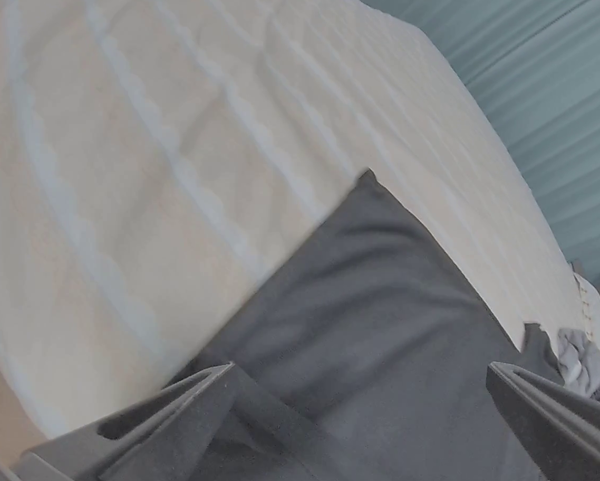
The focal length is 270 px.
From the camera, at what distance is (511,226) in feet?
1.73

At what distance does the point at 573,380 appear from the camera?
1.289 ft

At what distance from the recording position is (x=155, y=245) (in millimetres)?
161

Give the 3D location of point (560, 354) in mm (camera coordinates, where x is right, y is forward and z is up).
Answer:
(626, 448, -295)

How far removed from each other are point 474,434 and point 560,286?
2.747ft

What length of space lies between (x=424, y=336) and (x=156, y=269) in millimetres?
229

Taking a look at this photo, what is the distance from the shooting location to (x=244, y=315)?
0.17 metres

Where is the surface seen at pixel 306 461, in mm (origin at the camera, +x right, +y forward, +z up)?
(-3, 146, -138)

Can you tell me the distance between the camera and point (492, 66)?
3.386 feet

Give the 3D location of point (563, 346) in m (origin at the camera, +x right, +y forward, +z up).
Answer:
(0.656, 0.465, -0.284)

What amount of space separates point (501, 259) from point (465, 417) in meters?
0.32

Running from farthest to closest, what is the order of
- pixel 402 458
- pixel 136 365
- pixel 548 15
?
pixel 548 15, pixel 402 458, pixel 136 365

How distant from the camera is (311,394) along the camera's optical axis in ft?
0.55

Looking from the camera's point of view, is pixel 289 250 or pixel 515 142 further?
pixel 515 142

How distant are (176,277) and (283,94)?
0.683 feet

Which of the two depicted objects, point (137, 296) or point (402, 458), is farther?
point (402, 458)

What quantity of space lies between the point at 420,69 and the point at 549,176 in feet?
3.82

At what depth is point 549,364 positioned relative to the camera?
14.34 inches

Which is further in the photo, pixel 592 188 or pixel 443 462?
pixel 592 188

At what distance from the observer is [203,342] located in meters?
0.15

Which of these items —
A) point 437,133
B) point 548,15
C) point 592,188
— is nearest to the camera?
point 437,133

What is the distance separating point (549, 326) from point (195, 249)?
0.75 m

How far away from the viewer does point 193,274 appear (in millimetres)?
167
